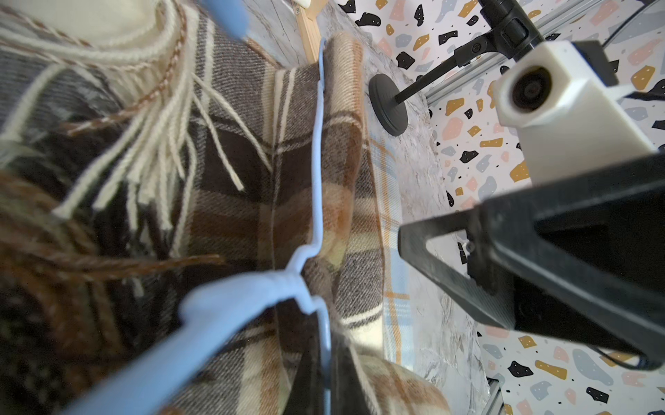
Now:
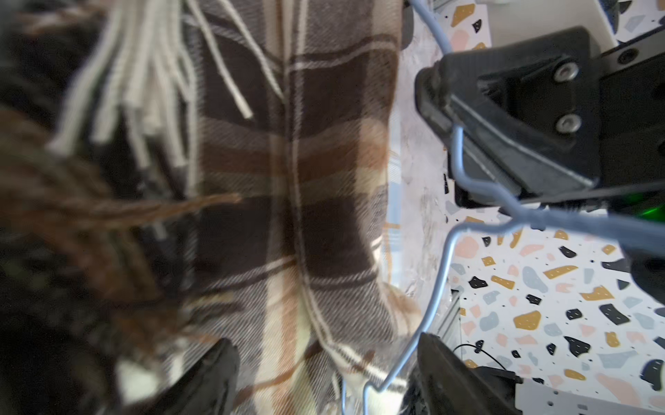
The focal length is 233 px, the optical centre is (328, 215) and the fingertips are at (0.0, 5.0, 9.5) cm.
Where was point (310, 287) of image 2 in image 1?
[283, 364]
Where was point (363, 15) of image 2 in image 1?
[325, 101]
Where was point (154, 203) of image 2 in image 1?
[135, 261]
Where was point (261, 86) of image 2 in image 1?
[255, 167]
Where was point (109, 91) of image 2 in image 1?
[116, 171]
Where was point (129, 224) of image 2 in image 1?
[104, 278]
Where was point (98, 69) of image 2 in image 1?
[112, 156]
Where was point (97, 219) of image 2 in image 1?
[76, 272]
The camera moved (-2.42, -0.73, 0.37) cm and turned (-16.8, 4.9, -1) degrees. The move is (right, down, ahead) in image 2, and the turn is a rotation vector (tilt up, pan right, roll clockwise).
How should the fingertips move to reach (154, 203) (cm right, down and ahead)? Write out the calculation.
Same point in image 1: (135, 261)
Lens distortion: small
Corrected for the turn = (135, 261) rotated by (16.8, -4.9, 1) degrees = (101, 189)
Disparity in x = 101 - 154 = -53 px
Pixels from centre = 101 - 328 = -227 px
Depth = (focal length * move right - pixels from centre * move ahead) / disparity = (233 * (-2.42) - (-227) * 0.37) / (-53) = (-563.86 - (-83.99)) / (-53) = -479.87 / (-53) = 9.1 cm
Right of the camera = (x - centre x) * depth / focal length = (154 - 328) * 9.1 / 233 = -6.8 cm
Down from the camera = (y - centre y) * depth / focal length = (203 - 215) * 9.1 / 233 = -0.5 cm
Offset = (right, down, depth) - fingertips = (-6.8, -0.5, 9.1) - (0.0, 5.0, 9.5) = (-6.8, -5.5, -0.4) cm
If I closed now, would that point be between the fingertips? no
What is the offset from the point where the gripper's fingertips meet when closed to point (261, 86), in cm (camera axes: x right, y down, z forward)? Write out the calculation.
Same point in image 1: (255, 167)
Lens distortion: small
Corrected for the turn = (255, 167) rotated by (16.8, -4.9, 1) degrees = (224, 84)
Disparity in x = 224 - 261 = -37 px
Pixels from centre = 224 - 328 = -104 px
Depth = (focal length * move right - pixels from centre * move ahead) / disparity = (233 * (-2.42) - (-104) * 0.37) / (-37) = (-563.86 - (-38.48)) / (-37) = -525.38 / (-37) = 14.2 cm
Right of the camera ~ -4.1 cm
Down from the camera ~ -7.4 cm
Offset = (right, down, depth) - fingertips = (-4.1, -7.4, 14.2) - (0.0, 5.0, 9.5) = (-4.1, -12.4, 4.7) cm
If I closed now, would that point be between the fingertips? no
